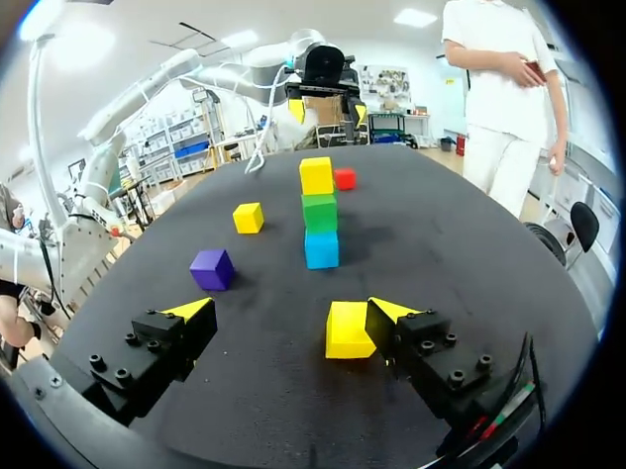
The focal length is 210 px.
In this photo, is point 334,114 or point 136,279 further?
point 334,114

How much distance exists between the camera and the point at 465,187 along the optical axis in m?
0.321

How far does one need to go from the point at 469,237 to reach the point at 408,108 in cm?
482.8

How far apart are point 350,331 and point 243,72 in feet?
2.102

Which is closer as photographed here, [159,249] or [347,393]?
[347,393]

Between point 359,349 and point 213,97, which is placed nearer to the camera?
point 359,349

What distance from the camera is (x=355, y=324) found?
0.115 metres

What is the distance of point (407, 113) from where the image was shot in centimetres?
369.7

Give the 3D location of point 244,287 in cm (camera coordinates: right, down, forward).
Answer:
(-6.5, 5.1, 18.7)

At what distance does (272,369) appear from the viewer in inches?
4.65

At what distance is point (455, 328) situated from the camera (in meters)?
0.122

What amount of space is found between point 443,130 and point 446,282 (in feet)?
17.393

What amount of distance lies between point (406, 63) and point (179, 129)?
5.233m

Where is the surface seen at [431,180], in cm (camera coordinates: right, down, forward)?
(23.8, -10.5, 36.0)

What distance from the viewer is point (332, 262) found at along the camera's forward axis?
197 millimetres

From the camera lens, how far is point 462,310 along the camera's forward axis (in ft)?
0.434

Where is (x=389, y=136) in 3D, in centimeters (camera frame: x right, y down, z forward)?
(153.7, -191.2, 359.7)

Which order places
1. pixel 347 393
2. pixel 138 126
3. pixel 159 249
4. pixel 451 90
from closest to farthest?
pixel 347 393 → pixel 159 249 → pixel 451 90 → pixel 138 126

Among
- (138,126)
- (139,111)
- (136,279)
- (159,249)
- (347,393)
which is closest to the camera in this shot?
(347,393)

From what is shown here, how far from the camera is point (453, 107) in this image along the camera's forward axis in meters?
3.182

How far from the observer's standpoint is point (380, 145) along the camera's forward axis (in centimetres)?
64.3

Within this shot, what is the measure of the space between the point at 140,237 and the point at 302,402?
0.391 metres

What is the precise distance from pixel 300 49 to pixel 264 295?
0.467 meters
